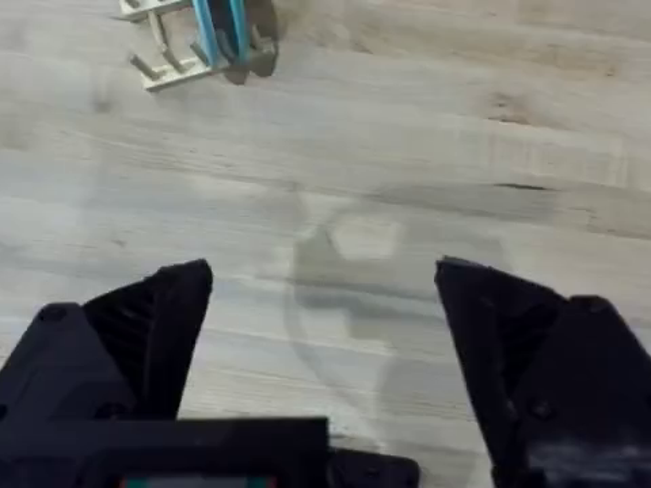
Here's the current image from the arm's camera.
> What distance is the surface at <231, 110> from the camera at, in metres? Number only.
0.468
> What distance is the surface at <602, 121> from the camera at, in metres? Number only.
0.466
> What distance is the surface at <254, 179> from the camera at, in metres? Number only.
0.472
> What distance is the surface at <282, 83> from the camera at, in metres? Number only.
0.466
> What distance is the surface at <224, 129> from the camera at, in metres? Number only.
0.469
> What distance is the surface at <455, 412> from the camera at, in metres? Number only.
0.484
